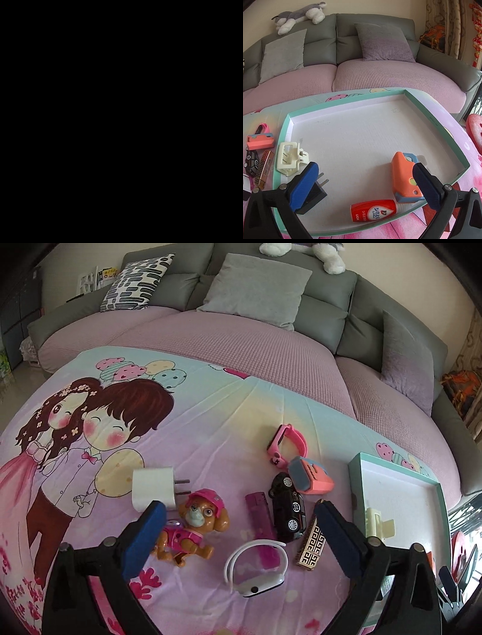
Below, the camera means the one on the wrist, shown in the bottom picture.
- Planning a pinch grasp on the black toy car at (287, 508): how wide is it?
a: 1.7 cm b: 3.1 cm
- b
- distance from camera to the white watch at (256, 565)?
a: 10.3 cm b: 22.6 cm c: 15.3 cm
- c
- Tell me which of the pink watch at (286, 442) and the patterned harmonica at (313, 541) sits nearer to the lens.
a: the patterned harmonica b: the pink watch
- a
